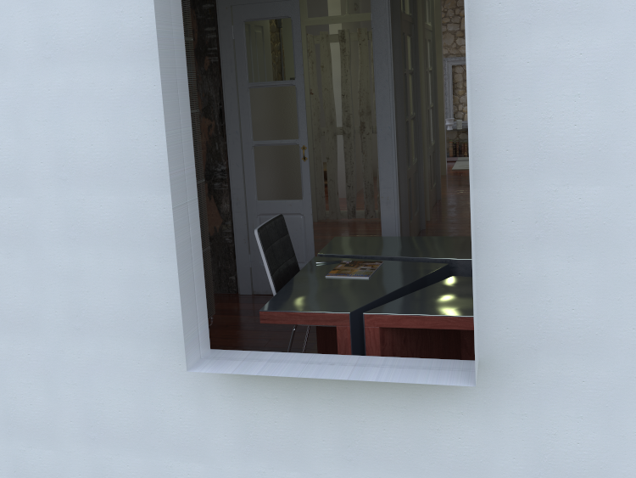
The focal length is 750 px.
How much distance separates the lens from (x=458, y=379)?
7.75 ft

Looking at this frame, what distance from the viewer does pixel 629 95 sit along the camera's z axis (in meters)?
2.21

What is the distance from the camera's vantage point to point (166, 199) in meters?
2.66

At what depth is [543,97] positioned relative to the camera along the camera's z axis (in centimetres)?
227

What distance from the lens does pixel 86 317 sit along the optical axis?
2847mm

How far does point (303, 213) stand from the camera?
18.3 feet

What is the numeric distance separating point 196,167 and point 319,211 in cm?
444

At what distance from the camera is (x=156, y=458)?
291 cm

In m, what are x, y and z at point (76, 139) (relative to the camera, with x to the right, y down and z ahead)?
(-0.88, -0.36, 2.69)

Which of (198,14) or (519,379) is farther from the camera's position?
(198,14)

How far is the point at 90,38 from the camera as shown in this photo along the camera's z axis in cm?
259

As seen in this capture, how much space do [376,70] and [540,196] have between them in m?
3.06

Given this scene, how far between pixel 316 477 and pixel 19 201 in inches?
59.1

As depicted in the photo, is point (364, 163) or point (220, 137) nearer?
point (220, 137)

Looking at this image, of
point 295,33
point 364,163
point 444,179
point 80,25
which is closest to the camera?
point 80,25

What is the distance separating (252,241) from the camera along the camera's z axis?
226 inches

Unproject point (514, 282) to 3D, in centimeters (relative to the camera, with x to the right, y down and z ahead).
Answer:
(62, 14, 242)

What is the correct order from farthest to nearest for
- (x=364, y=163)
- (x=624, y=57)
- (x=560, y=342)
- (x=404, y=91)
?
1. (x=364, y=163)
2. (x=404, y=91)
3. (x=560, y=342)
4. (x=624, y=57)

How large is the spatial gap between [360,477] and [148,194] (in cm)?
125

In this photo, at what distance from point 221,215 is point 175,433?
3.05 m

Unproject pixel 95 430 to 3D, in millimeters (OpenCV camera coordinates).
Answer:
(-866, 743, 2949)

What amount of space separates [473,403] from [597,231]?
696 mm

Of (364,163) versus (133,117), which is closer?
(133,117)
